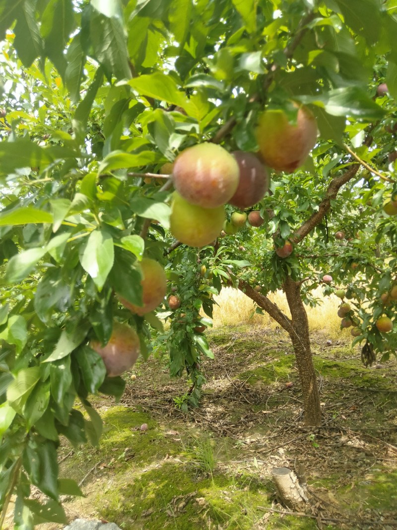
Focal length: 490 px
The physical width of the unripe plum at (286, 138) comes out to 1.9 inches.
